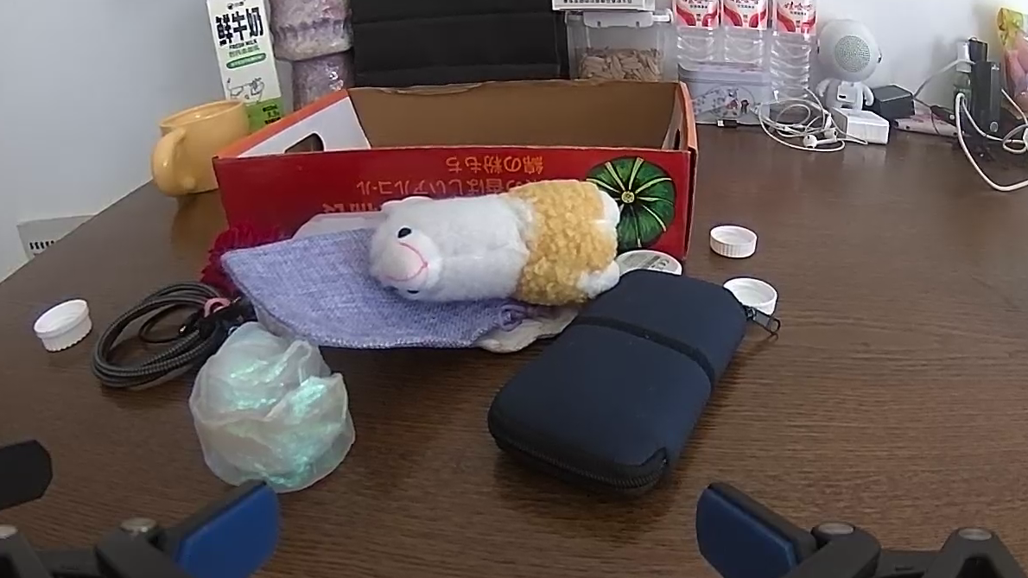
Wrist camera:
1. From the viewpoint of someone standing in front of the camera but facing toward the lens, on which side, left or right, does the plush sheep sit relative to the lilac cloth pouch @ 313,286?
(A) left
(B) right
(A) left
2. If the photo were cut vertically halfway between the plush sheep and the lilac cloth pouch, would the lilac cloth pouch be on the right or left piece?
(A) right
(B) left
(B) left
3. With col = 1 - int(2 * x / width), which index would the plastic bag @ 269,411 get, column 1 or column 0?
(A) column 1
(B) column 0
(A) column 1
